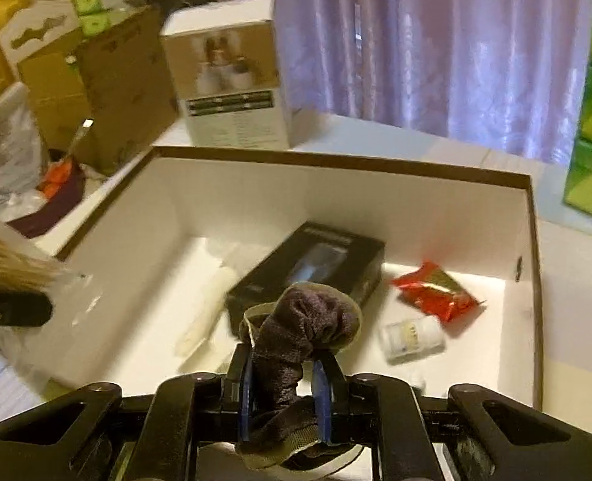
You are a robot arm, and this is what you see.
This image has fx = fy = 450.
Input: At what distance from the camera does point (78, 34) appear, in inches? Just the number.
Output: 50.2
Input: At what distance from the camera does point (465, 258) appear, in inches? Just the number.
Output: 15.4
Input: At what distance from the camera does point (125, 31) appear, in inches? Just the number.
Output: 45.3
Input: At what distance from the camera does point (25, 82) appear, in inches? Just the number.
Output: 42.7
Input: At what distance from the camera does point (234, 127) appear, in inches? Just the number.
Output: 22.7
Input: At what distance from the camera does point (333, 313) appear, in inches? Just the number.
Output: 4.9
